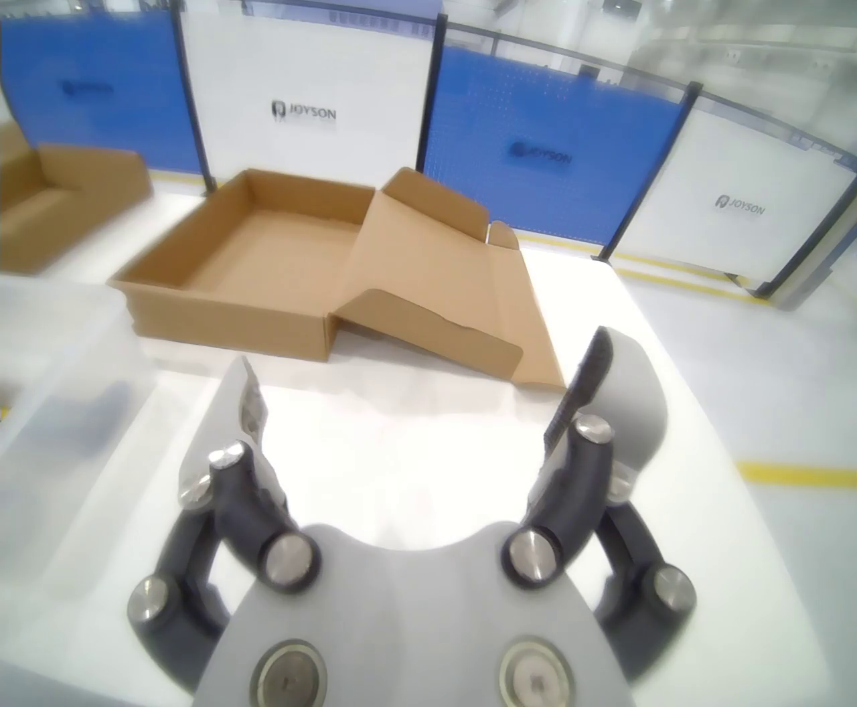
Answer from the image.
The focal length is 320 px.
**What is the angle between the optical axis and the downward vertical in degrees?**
43 degrees

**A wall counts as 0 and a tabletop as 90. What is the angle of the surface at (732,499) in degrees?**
90 degrees

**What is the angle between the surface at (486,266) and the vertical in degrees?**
76 degrees

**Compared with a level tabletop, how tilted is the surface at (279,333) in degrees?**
89 degrees

